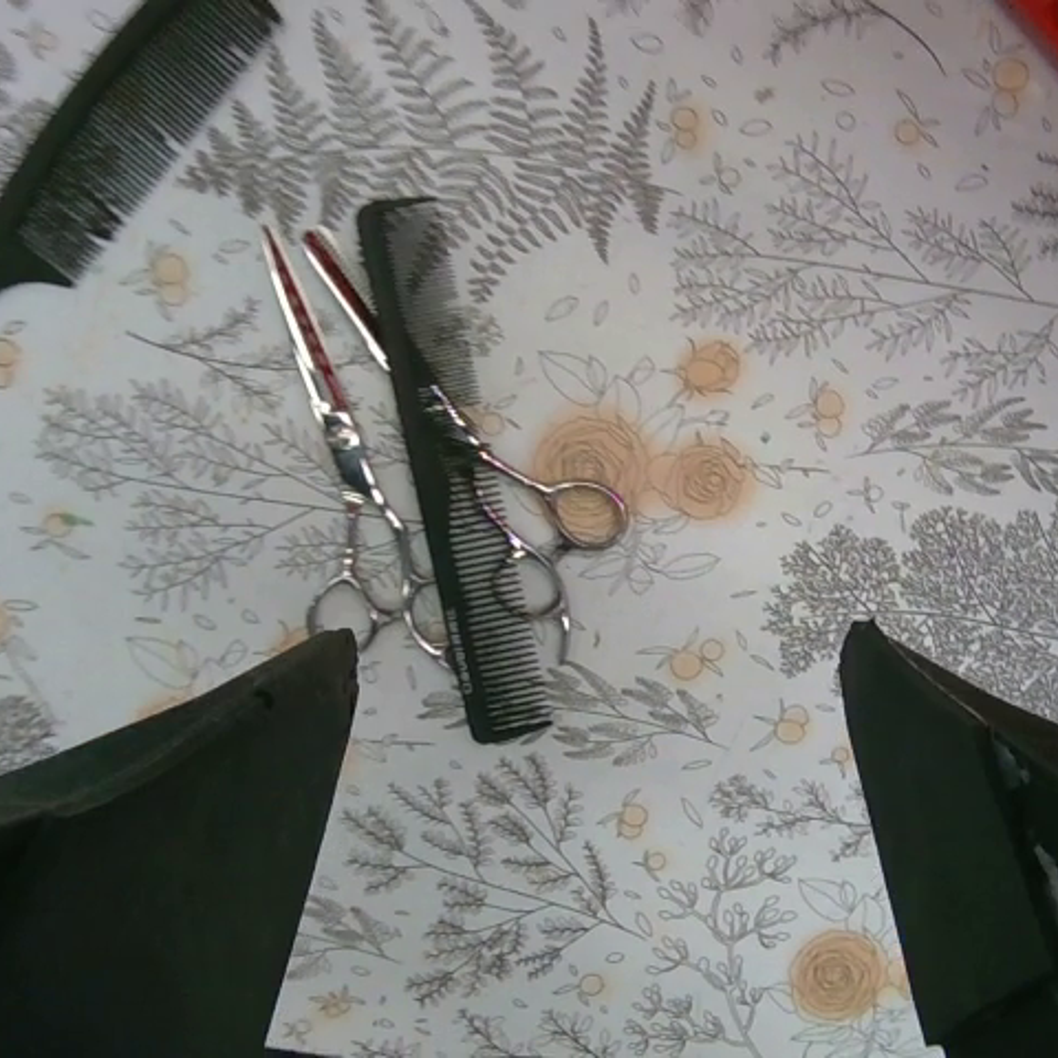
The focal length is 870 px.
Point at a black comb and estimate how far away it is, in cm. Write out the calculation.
Pixel: (402, 236)
Edge pixels: (391, 202), (512, 737)
Size in the image = sqrt((512 - 391)^2 + (737 - 202)^2) = 549 px
Actual size: about 18.5 cm
Distance = focal length * actual size / size in the image = 870 * 18.5 / 549 = 29.3 cm
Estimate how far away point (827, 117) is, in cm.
29.5
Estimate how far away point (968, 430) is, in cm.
31.5
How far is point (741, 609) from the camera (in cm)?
31.5
